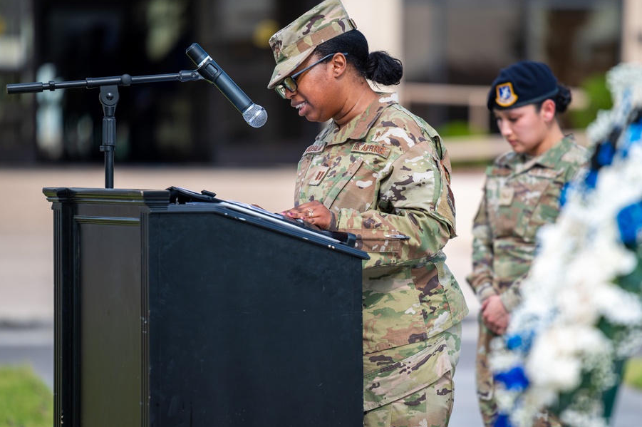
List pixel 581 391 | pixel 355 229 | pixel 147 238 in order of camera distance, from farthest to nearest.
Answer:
1. pixel 355 229
2. pixel 147 238
3. pixel 581 391

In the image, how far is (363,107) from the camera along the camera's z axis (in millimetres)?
5836

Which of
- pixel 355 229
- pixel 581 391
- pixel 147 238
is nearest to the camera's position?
pixel 581 391

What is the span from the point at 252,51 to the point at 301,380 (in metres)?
25.4

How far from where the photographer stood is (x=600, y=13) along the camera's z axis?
103 feet

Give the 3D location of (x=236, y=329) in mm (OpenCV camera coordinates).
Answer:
(-190, 263, 4555)

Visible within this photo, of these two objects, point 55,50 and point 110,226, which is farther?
point 55,50

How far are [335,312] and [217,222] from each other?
442mm

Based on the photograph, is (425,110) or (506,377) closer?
(506,377)

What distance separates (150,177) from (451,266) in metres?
7.32

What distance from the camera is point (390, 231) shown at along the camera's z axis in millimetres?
5223

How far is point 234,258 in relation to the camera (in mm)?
4531

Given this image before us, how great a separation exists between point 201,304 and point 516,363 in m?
1.47

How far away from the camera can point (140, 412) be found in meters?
4.46

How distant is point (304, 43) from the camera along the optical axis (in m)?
5.59

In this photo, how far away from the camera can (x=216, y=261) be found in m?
4.50

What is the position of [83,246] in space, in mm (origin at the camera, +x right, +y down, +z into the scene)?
(-619, 85, 5234)

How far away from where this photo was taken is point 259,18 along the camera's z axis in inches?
1188

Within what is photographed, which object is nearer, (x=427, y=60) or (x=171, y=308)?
(x=171, y=308)

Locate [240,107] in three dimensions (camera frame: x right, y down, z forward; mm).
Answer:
(-213, -279, 5323)

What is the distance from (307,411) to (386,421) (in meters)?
0.78

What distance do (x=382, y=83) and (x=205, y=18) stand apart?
82.8 feet

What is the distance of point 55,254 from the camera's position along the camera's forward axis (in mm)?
5390
